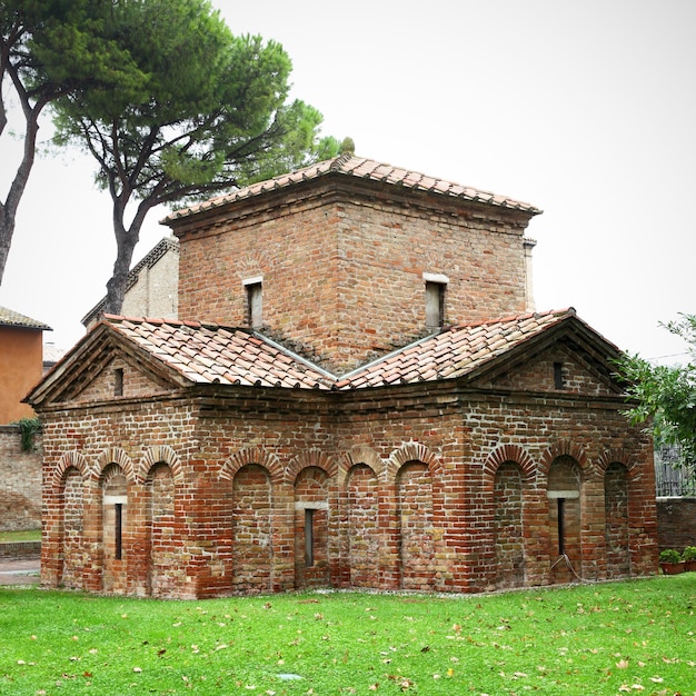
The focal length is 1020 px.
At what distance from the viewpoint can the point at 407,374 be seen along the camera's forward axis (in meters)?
15.3

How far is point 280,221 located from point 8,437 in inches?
644

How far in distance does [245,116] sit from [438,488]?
15279 mm

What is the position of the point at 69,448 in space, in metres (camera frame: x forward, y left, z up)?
(16.81, 4.61, -1.66)

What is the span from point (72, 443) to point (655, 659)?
10404 millimetres

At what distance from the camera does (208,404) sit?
14508mm

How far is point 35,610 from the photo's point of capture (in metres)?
12.8

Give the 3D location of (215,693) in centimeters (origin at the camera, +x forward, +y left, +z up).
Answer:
(860, 112, -292)

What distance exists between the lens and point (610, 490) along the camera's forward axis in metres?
16.5

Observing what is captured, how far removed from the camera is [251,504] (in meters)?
15.0

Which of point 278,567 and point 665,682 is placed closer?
point 665,682

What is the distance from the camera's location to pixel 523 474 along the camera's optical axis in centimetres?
1515

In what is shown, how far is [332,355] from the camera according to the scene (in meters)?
16.7

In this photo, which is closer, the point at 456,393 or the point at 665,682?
the point at 665,682

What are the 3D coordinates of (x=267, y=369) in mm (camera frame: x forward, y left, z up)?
(15828, 1255, -338)

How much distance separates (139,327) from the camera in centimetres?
1600

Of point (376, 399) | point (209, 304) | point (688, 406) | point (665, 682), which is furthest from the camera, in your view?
point (209, 304)

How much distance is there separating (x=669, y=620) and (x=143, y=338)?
27.8 ft

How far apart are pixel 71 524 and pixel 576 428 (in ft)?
27.3

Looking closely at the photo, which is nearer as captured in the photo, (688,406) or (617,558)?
(688,406)

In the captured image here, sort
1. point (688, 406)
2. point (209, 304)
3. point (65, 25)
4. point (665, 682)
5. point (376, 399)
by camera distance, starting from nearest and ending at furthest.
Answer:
point (665, 682)
point (688, 406)
point (376, 399)
point (209, 304)
point (65, 25)

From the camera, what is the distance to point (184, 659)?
31.7ft

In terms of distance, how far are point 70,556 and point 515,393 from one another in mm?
7742
